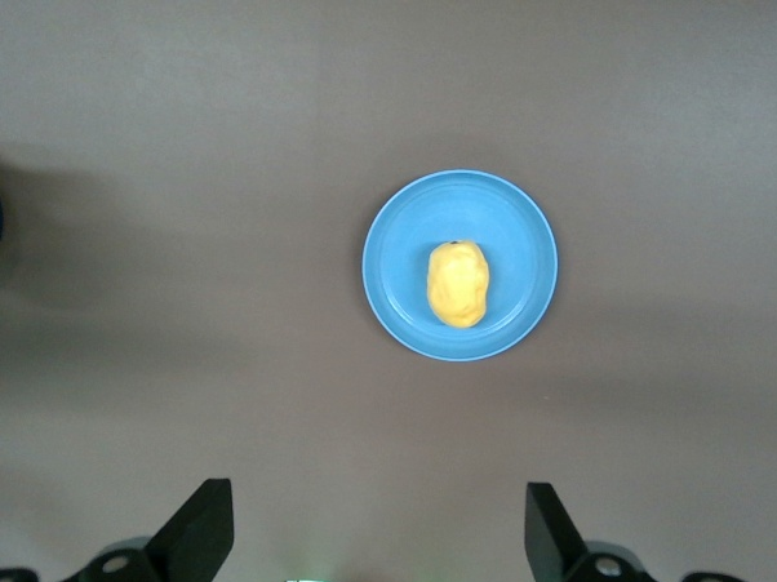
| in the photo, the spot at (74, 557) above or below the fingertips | Below. |
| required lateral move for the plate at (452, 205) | Right. |
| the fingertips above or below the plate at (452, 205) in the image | Below. |
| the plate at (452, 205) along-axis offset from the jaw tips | 14.4 in. |
